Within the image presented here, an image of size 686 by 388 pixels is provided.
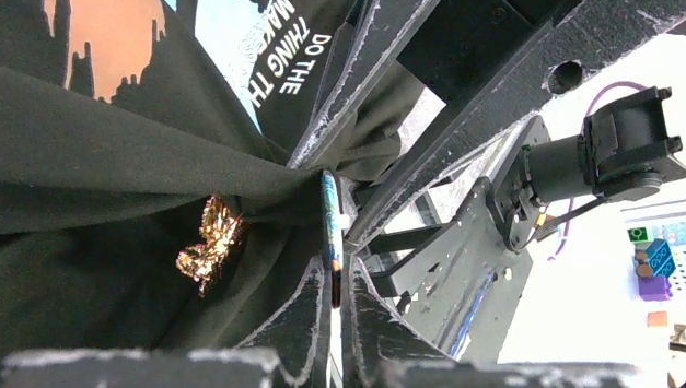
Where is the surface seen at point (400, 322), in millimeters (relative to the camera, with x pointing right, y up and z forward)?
(11, -26, 93)

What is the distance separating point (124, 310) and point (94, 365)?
6.31 inches

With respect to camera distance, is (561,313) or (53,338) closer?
(53,338)

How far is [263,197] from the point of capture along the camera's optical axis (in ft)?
0.488

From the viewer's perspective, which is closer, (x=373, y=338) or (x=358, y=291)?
(x=373, y=338)

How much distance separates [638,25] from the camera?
0.373ft

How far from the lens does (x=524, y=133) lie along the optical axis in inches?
20.54

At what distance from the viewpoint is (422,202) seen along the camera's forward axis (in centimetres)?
35.6

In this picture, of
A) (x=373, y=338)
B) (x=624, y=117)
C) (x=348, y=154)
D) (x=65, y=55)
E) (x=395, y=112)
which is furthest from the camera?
(x=624, y=117)

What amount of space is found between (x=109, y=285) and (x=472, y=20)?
0.524 feet

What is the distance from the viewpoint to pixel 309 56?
0.946 feet

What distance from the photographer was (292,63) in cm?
27.9

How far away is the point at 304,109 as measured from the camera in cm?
26.9

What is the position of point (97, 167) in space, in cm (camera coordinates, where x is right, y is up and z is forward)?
(-6.5, 0.7, 12.6)

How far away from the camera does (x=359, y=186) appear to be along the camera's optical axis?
30.5 centimetres

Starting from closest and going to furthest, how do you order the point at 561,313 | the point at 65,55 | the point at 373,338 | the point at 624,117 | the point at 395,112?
the point at 373,338
the point at 65,55
the point at 395,112
the point at 624,117
the point at 561,313

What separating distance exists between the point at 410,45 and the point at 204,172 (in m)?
0.091

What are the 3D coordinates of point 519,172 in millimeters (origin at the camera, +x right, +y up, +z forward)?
(178, 22, 476)

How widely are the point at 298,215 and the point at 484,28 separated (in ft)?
0.293

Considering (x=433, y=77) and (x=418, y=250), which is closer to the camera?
(x=433, y=77)

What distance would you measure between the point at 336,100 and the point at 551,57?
0.058 meters

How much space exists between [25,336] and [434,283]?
263 mm

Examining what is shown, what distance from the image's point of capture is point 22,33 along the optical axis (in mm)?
138
